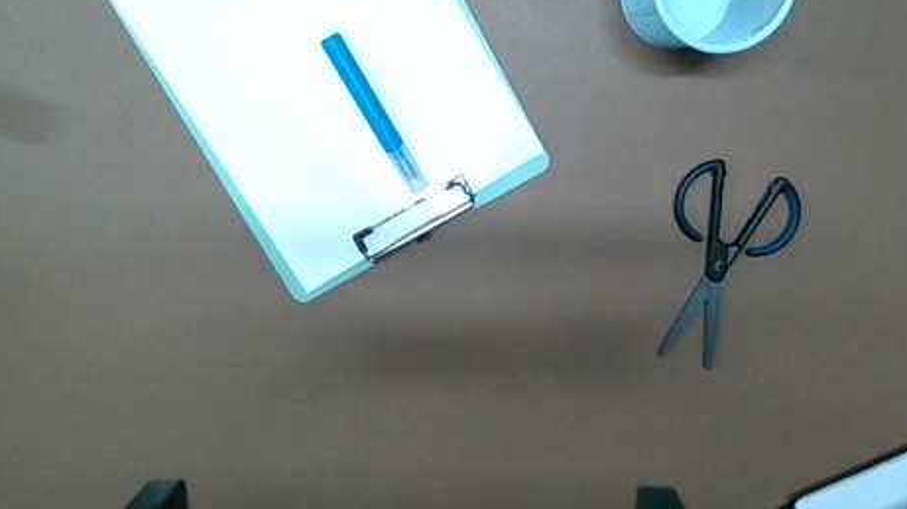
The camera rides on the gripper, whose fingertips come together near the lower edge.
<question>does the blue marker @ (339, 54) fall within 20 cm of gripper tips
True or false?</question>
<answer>false</answer>
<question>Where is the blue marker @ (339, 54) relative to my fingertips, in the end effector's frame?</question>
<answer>7.8 cm left, then 14.0 cm up, then 39.6 cm forward</answer>
